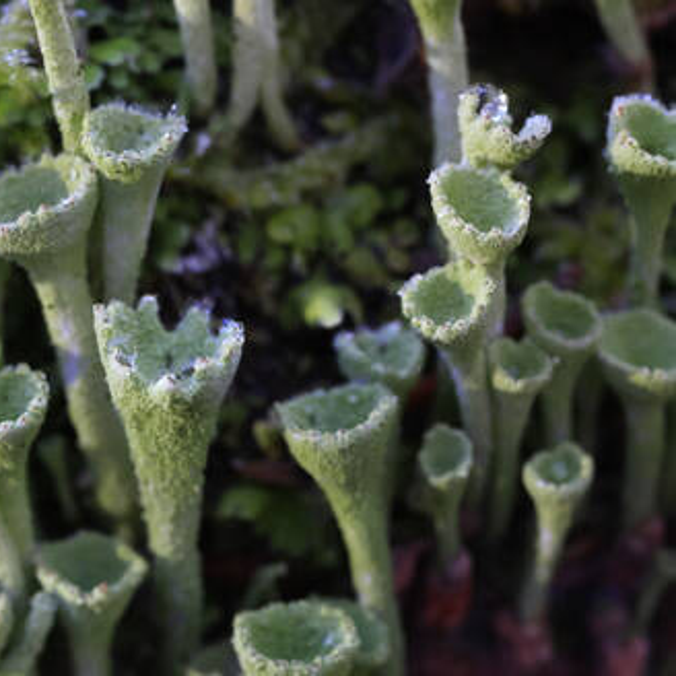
**Question:** Find the distance between the trumpet-shaped lichen cup at (60, 287) and the camera. Measure in millimeters.
**Answer:** 68 mm.

